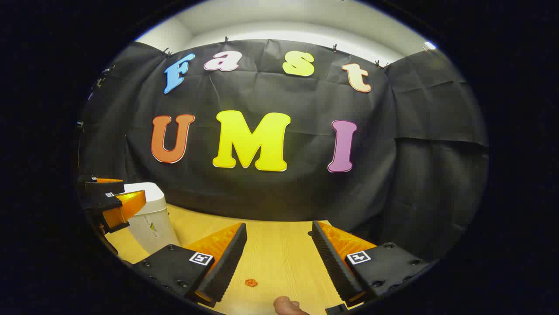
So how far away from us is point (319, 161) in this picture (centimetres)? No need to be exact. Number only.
68
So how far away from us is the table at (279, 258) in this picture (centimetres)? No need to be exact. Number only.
43
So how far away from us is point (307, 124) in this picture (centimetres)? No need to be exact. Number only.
68
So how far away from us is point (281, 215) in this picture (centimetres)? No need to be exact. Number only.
74
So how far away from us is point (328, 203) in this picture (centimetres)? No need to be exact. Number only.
74
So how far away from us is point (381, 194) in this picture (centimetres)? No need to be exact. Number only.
75
